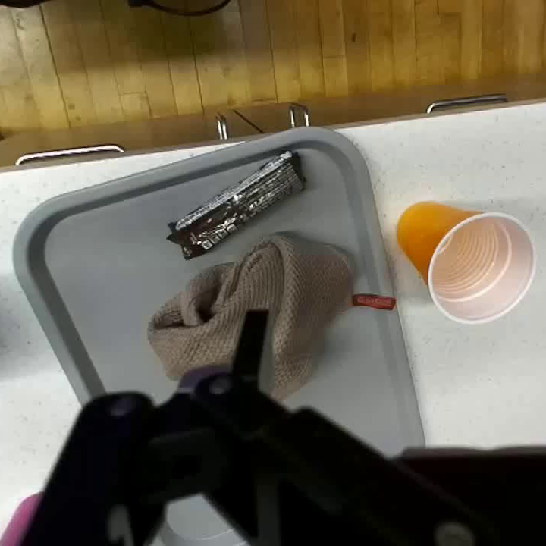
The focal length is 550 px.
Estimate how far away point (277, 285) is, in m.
0.451
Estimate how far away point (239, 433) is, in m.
0.097
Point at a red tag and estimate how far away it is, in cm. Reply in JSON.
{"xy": [363, 300], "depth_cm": 53.6}
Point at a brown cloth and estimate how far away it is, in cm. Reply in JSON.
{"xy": [290, 279], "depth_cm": 44.6}
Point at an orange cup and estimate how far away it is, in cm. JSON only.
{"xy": [468, 247], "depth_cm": 49.6}
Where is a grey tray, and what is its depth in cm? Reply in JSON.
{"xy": [101, 270], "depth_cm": 47.6}
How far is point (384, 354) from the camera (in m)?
0.573
